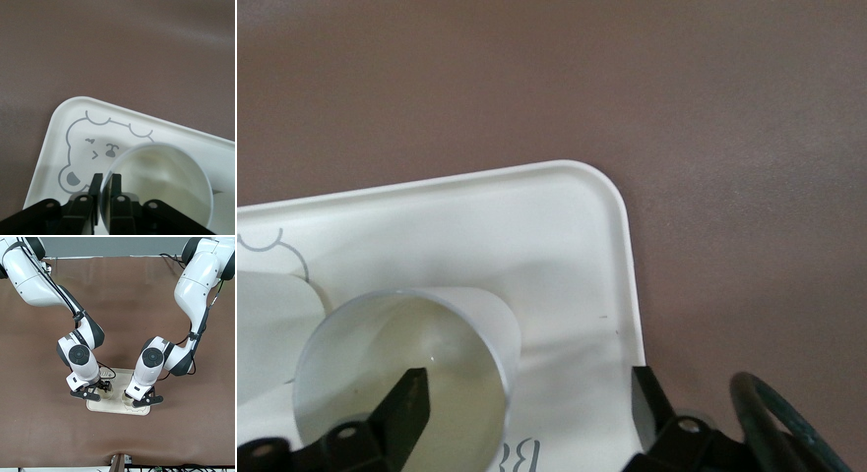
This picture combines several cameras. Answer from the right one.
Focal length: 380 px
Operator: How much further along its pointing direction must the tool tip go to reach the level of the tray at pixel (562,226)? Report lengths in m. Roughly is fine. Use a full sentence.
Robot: Counting only the direction the gripper points, the tray at pixel (562,226) is ahead of the jaw tips by 0.05 metres.
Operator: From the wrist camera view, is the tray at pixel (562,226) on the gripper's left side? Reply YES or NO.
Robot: NO
